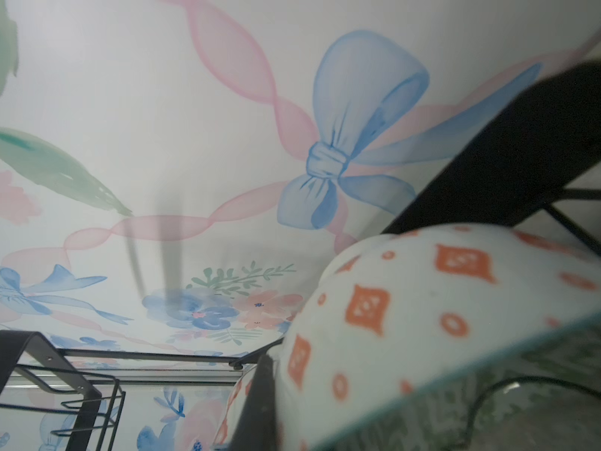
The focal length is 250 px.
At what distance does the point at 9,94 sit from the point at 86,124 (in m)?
0.037

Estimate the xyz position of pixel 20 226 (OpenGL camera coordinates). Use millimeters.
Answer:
(-248, -1, -202)

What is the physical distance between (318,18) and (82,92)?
130mm

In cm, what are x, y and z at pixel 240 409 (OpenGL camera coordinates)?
(-3.8, -10.9, -15.6)

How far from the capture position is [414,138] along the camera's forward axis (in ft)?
0.558

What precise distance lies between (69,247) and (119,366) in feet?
1.590

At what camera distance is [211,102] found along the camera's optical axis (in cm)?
14.0

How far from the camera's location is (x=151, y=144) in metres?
0.157

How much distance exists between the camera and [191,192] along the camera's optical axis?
0.190m

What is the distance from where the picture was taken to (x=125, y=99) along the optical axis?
134 mm

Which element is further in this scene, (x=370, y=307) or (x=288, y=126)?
(x=288, y=126)

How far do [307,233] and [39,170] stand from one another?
8.21 inches

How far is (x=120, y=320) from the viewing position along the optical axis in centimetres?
37.2

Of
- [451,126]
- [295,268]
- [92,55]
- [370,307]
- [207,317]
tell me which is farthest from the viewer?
[207,317]

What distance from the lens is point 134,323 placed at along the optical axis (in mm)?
382

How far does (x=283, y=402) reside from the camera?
0.218 ft

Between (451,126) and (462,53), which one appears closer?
(462,53)
